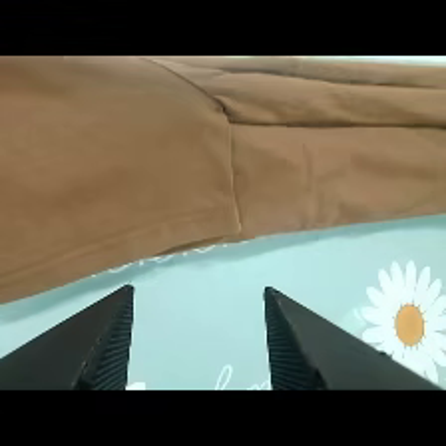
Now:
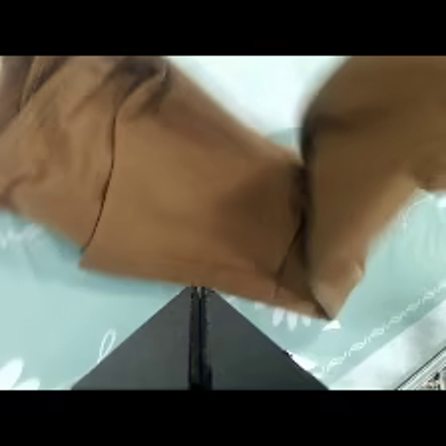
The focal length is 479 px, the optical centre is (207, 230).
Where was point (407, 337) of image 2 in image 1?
out of view
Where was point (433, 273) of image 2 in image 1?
out of view
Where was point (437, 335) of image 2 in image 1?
out of view
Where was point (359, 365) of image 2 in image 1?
out of view
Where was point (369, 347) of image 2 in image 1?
out of view
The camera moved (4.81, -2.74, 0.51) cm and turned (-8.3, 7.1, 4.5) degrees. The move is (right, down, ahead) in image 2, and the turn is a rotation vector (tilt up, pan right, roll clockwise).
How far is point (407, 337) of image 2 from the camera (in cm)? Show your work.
Same point in image 1: out of view, so can't triangulate
Estimated depth ~ 55.9 cm
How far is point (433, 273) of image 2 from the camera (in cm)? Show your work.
Same point in image 1: out of view, so can't triangulate
Estimated depth ~ 58.9 cm
